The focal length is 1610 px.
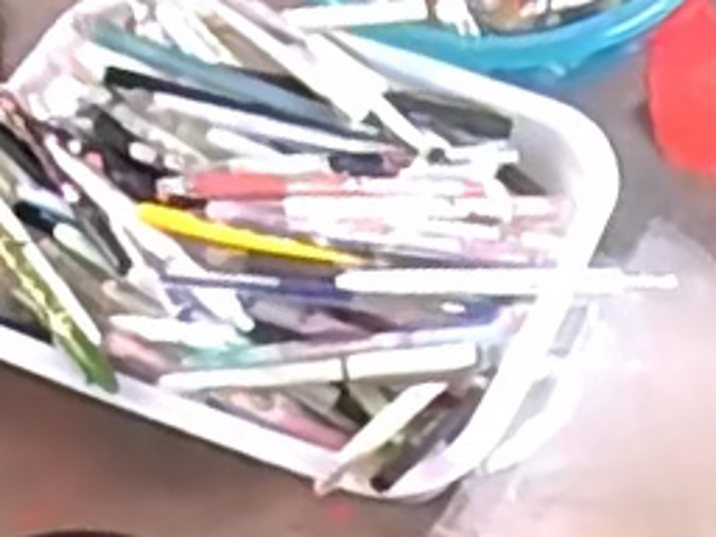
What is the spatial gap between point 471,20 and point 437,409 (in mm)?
206

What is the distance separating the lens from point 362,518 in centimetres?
71.3

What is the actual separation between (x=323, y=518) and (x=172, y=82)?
20.1 cm

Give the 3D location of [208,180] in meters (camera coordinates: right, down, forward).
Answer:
(-0.062, -0.036, 0.680)

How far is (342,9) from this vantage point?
2.526 ft

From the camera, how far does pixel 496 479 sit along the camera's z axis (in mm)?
703

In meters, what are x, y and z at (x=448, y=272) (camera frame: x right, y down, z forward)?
(0.038, 0.002, 0.679)

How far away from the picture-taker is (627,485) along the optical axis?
0.691 m

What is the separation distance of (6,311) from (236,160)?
12.7cm

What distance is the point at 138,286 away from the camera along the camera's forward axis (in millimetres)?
696

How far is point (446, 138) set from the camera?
0.726m

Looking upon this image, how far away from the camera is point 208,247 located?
0.675m

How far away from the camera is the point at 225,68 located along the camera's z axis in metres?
0.724

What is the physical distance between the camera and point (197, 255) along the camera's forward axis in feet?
2.221

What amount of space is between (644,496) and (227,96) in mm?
250

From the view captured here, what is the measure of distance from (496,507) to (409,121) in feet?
0.577

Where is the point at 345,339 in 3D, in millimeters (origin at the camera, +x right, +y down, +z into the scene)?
(-5, 30, 682)

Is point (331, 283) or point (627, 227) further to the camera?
point (627, 227)

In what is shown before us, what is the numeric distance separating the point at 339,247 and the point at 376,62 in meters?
0.117
